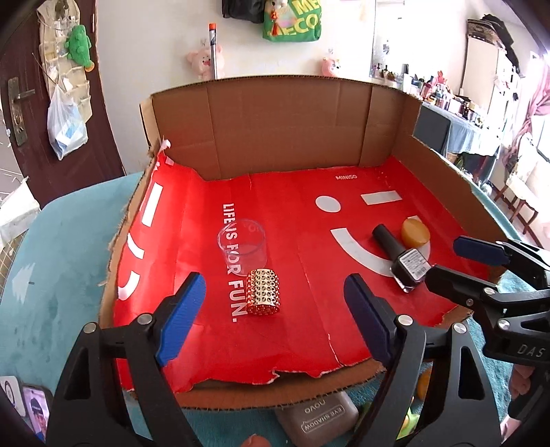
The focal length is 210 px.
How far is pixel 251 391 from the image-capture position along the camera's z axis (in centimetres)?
9.7

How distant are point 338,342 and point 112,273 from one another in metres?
0.17

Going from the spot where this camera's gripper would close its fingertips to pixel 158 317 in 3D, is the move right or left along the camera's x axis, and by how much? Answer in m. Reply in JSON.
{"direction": "left", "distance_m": 0.046}

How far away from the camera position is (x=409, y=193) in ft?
0.88

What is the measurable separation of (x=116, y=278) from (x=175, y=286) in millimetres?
53

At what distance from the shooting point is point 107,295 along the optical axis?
0.318 feet

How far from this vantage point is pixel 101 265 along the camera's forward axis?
18.2 centimetres

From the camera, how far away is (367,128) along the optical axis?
0.27 m

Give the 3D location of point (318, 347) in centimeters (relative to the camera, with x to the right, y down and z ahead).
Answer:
(3.4, 9.5, 13.5)

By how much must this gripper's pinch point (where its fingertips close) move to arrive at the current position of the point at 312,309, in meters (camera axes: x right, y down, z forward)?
(0.033, 0.038, 0.028)

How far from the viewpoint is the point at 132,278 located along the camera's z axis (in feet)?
0.44

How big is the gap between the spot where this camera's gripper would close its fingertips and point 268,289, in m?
0.02

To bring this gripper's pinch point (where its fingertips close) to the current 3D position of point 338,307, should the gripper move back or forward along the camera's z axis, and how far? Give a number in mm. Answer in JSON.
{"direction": "forward", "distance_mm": 29}

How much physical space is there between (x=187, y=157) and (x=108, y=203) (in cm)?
15.8

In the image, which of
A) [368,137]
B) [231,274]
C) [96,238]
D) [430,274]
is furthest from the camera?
[368,137]

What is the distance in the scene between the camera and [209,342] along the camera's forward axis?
0.447ft

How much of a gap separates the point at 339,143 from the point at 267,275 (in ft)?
0.73

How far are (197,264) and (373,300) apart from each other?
15.4 cm

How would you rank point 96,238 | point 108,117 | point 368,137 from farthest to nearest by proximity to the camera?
point 108,117 → point 368,137 → point 96,238

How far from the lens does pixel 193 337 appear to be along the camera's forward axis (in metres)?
0.13

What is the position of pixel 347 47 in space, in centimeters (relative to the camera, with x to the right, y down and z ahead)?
(48.4, -111.8, 98.1)

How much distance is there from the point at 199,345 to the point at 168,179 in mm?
184

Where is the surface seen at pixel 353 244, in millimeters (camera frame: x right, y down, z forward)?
(83, 26, 207)

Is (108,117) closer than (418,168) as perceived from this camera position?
No

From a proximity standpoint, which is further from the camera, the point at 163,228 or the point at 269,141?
the point at 269,141

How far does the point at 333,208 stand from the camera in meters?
0.25

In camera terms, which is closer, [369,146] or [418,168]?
[418,168]
